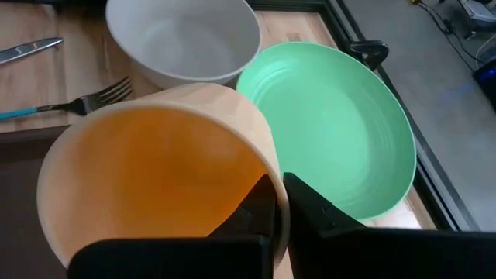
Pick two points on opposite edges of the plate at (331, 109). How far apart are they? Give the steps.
Real span ≈ 24.8 cm
Opposite edges: (289, 43), (381, 214)
Span in pixels = √((381 − 289)² + (214 − 43)²) = 194 px
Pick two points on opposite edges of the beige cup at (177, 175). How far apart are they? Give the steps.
Real span ≈ 7.6 cm
Opposite edges: (39, 175), (280, 175)
Span in pixels = 280 − 39 = 241 px
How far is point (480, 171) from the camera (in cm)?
172.7
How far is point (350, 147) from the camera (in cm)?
34.9
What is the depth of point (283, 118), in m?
0.34
